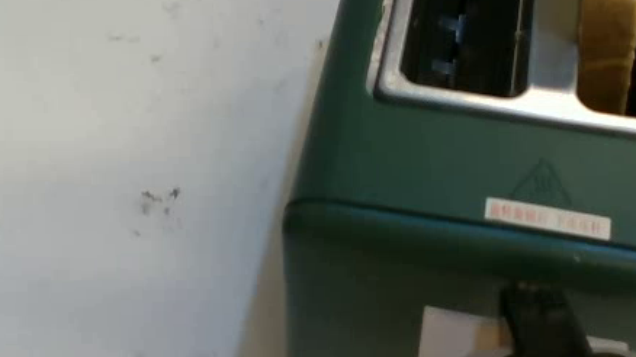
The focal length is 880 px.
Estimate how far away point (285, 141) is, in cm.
43.0
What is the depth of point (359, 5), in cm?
25.6
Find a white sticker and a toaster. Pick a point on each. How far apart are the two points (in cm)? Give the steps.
White sticker: at (526, 215), depth ≈ 21.5 cm
Toaster: at (458, 176), depth ≈ 22.1 cm
Gap in the image plane ≈ 1.9 cm
Depth gap = 22.1 − 21.5 = 0.6 cm
Total distance = √(gap in the image plane² + depth gap²) = √(1.9² + 0.6²) = 2.0 cm
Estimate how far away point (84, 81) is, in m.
0.444
